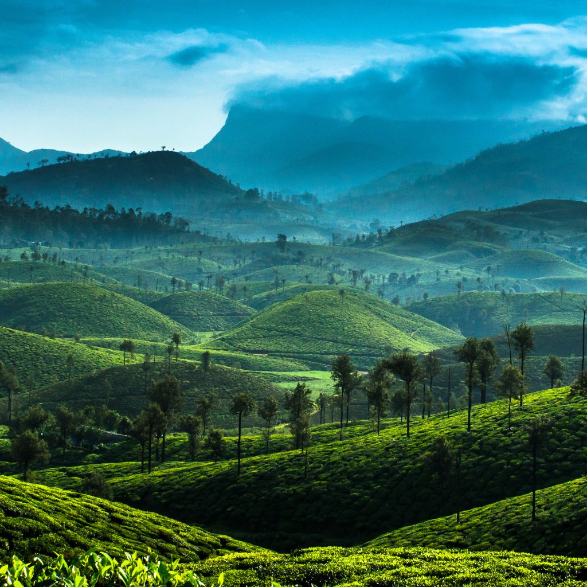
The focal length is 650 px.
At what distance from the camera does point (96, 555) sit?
64.7 feet

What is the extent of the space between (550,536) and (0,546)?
2326 inches

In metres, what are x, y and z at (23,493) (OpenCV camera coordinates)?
(-31.34, 23.16, 75.44)

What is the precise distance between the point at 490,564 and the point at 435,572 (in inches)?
229

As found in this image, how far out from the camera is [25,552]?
57875mm

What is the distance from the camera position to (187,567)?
190 feet

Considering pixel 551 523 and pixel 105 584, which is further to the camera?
pixel 551 523

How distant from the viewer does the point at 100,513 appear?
7800cm

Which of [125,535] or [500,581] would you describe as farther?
[125,535]

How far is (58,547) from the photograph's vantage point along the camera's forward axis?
60.8 meters

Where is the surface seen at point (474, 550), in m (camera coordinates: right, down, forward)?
(21.66, 30.73, 77.94)

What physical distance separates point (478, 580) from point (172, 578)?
29.7 m

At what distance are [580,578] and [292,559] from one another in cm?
2567

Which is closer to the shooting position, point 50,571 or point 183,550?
point 50,571

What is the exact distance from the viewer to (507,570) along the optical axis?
45844 millimetres

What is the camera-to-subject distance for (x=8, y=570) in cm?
1883

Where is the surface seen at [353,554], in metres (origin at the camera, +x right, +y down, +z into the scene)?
(5.88, 25.58, 63.88)

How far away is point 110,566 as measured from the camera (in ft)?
63.2

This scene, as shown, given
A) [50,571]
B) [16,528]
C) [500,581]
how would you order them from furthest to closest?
[16,528], [500,581], [50,571]

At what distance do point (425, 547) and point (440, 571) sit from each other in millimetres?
32265

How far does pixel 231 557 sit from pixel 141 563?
162 ft

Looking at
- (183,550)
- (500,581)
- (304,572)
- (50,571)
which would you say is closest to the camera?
(50,571)

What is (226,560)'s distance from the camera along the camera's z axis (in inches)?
2506
